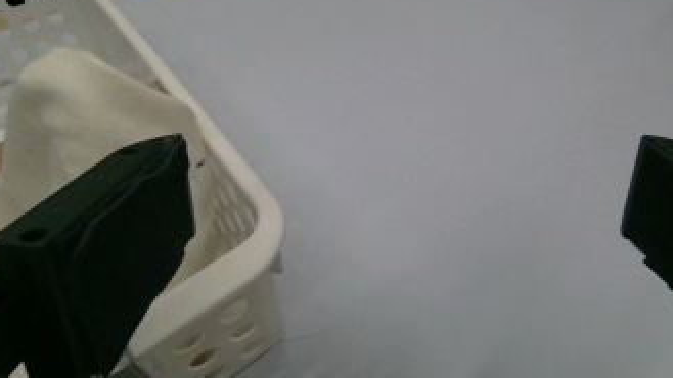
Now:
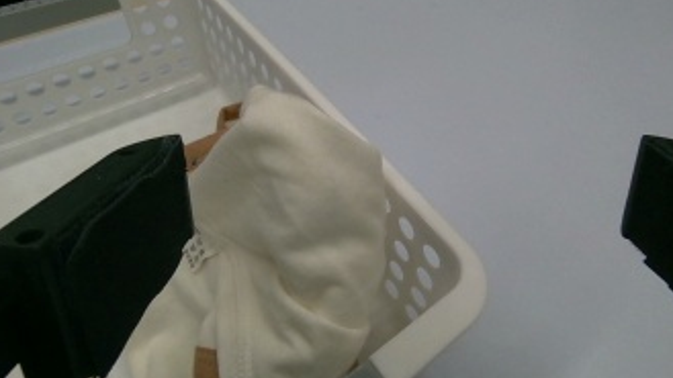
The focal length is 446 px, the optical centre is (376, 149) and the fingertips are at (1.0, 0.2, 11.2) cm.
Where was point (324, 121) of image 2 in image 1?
[104, 71]
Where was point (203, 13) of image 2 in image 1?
[85, 7]
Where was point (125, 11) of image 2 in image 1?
[0, 5]
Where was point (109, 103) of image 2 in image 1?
out of view
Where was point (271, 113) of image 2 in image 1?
[48, 66]
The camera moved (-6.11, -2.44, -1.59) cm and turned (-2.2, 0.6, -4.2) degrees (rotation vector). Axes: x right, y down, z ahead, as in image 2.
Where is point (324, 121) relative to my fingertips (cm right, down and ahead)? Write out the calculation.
Same point in image 1: (104, 71)
Lens distortion: small
With the camera's turn undone = (104, 71) rotated by (2.2, -0.6, 4.2) degrees = (102, 32)
Parallax in x = 102 − 324 = -222 px
Pixels from centre = 102 − 376 = -274 px
Depth = (focal length × move right − pixels from centre × move ahead) ÷ parallax = (446 × (-6.11) − (-274) × (-1.59)) ÷ (-222) = (-2725.06 − 435.66) ÷ (-222) = -3160.72 ÷ (-222) = 14.2 cm
Right of the camera = (x − centre x) × depth ÷ focal length = (324 − 376) × 14.2 ÷ 446 = -1.7 cm
Down from the camera = (y − centre y) × depth ÷ focal length = (121 − 149) × 14.2 ÷ 446 = -0.9 cm
Offset = (right, down, depth) − fingertips = (-1.7, -0.9, 14.2) − (1.0, 0.2, 11.2) = (-2.7, -1.1, 3.0) cm
Between the fingers? no
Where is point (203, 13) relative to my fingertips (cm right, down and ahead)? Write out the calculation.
Same point in image 1: (85, 7)
Lens distortion: small
With the camera's turn undone = (85, 7) rotated by (2.2, -0.6, 4.2) degrees = (86, -35)
Parallax in x = 86 − 203 = -117 px
Pixels from centre = 86 − 376 = -290 px
Depth = (focal length × move right − pixels from centre × move ahead) ÷ parallax = (446 × (-6.11) − (-290) × (-1.59)) ÷ (-117) = (-2725.06 − 461.1) ÷ (-117) = -3186.16 ÷ (-117) = 27.2 cm
Right of the camera = (x − centre x) × depth ÷ focal length = (203 − 376) × 27.2 ÷ 446 = -10.6 cm
Down from the camera = (y − centre y) × depth ÷ focal length = (13 − 149) × 27.2 ÷ 446 = -8.3 cm
Offset = (right, down, depth) − fingertips = (-10.6, -8.3, 27.2) − (1.0, 0.2, 11.2) = (-11.6, -8.5, 16.0) cm
Between the fingers? no
